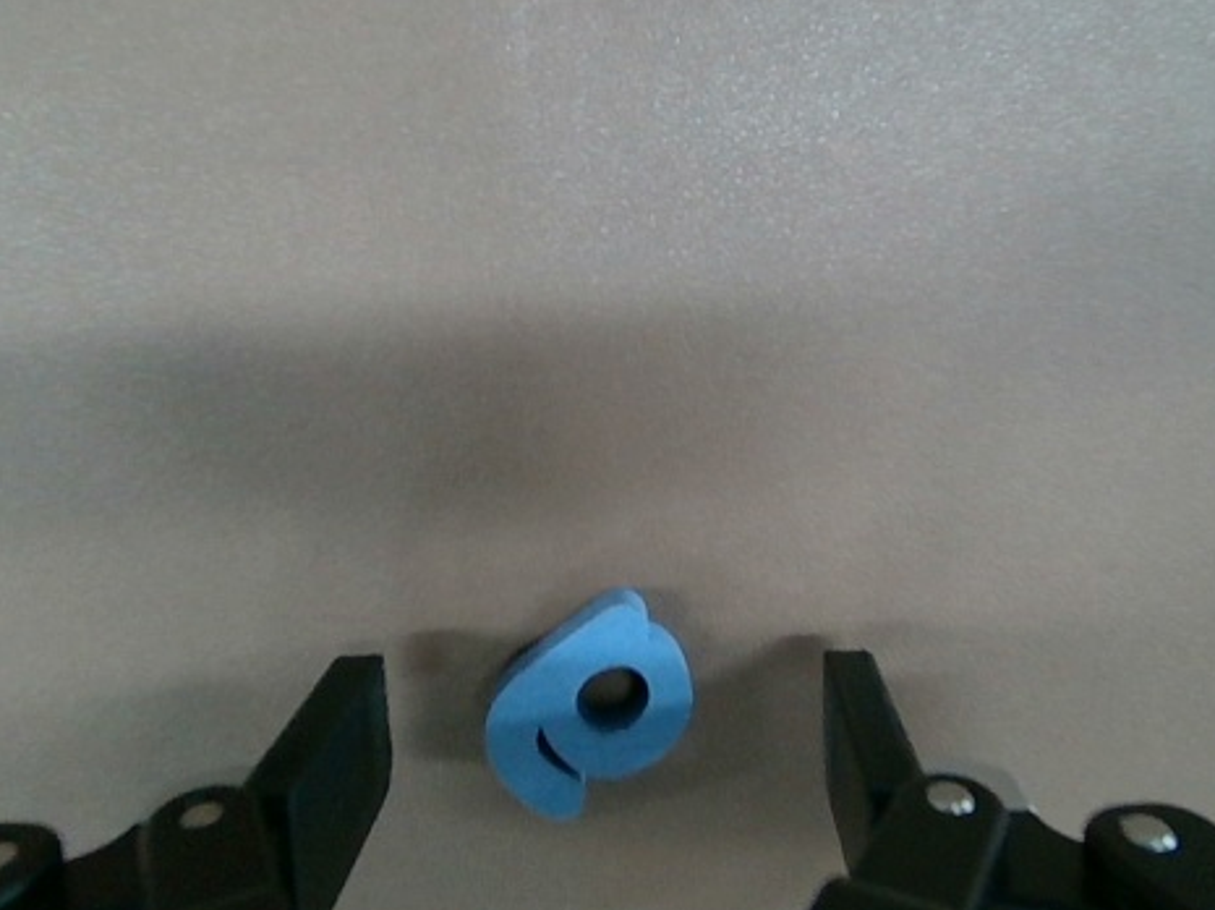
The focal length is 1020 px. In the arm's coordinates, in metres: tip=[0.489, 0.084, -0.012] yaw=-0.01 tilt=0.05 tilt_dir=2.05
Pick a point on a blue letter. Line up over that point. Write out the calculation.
Blue letter: pixel (591, 699)
Where the gripper would land: (602, 694)
Error right in the image ≈ -0.001 m
Error up in the image ≈ 0.002 m
Image right, in the arm's axes = (cos(yaw), sin(yaw)) = (cos(-0.01), sin(-0.01)) = (1.000, -0.010)
Image up, in the arm's axes = (-sin(yaw), cos(yaw)) = (0.010, 1.000)
Move = error right × image right + error up × image up = -0.001 × (1.000, -0.010) + 0.002 × (0.010, 1.000) = (-0.001, 0.002) m
Goal = tip + move = (0.489, 0.084) + (-0.001, 0.002) = (0.488, 0.086) m
Length of the move = √((-0.001)² + 0.002²) = 0.002 m
Already lined up (within 0.02 m)? 0.002 < 0.02, so yes
